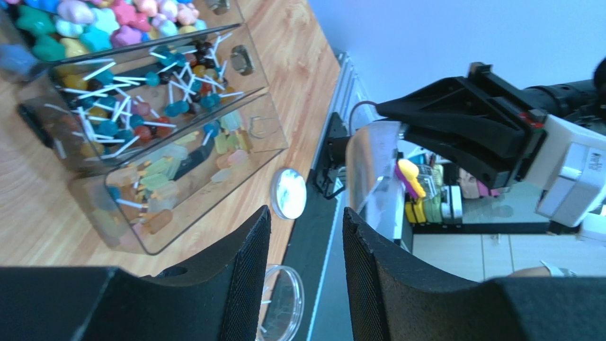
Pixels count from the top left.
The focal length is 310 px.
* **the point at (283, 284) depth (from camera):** 14.2in.
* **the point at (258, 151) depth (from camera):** 17.4in.
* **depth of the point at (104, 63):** 10.6in.
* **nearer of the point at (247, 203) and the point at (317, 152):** The point at (247, 203).
